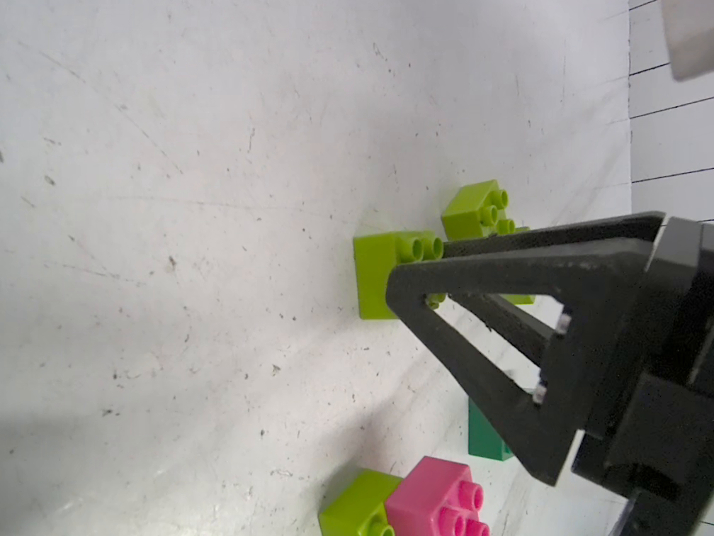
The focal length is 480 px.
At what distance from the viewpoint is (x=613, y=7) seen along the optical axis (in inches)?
24.88

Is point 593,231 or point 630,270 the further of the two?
point 593,231

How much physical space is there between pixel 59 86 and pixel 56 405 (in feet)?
0.229

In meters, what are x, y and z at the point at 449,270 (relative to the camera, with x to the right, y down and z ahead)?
(0.029, 0.002, 0.165)

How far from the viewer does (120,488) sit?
11.1cm

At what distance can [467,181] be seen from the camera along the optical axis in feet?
0.953

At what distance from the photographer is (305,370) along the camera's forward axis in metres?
0.170

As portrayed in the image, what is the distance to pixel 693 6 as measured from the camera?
0.127m

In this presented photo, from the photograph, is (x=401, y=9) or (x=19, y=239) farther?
(x=401, y=9)

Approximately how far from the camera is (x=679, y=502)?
12.4cm

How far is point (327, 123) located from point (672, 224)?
0.115 metres

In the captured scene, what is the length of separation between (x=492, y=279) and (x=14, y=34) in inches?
5.47

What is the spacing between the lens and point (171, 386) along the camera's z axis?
0.410ft

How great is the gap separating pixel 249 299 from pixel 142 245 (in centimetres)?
4.0

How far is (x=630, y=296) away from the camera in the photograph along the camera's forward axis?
0.132 meters

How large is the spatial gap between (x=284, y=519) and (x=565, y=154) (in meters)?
0.398

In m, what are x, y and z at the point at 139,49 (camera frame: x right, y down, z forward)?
(-0.058, -0.054, 0.124)

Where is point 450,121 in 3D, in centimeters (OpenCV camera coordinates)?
(4.7, -7.1, 27.5)

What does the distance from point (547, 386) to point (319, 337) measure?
0.076 metres

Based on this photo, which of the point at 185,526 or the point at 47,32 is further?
the point at 185,526

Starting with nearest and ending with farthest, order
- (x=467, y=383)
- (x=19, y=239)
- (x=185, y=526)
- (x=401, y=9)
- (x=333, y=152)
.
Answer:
(x=19, y=239) → (x=185, y=526) → (x=467, y=383) → (x=333, y=152) → (x=401, y=9)

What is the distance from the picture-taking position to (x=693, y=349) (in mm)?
134

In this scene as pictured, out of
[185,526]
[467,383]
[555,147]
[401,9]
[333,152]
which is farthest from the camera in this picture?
[555,147]
